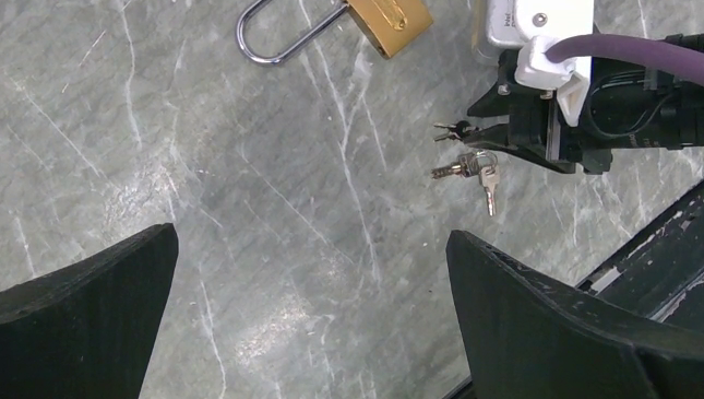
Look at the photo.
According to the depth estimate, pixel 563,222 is 0.413 m from the camera.
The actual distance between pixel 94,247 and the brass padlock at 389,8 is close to 0.270 m.
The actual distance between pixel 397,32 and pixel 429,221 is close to 0.148 m.
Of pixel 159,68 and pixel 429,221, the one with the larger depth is pixel 429,221.
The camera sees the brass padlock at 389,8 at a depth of 0.339 m.
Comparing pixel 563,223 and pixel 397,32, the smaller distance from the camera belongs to pixel 397,32.
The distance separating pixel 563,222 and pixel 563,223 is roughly 0.001 m.
